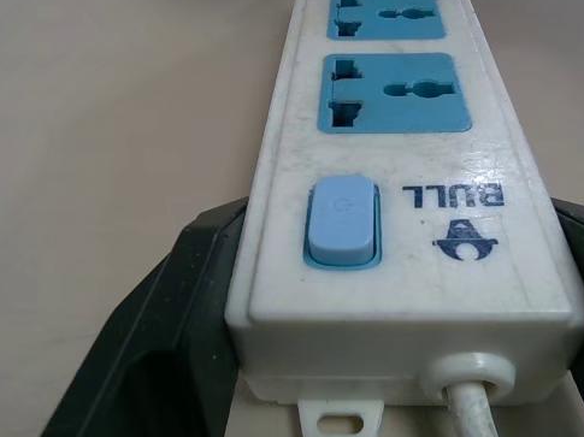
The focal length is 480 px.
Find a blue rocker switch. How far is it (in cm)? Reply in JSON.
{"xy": [341, 219], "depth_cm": 7.9}
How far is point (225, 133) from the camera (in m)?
0.160
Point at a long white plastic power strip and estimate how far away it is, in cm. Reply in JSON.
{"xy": [430, 291], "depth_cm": 7.3}
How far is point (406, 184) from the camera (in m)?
0.089
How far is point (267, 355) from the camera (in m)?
0.076
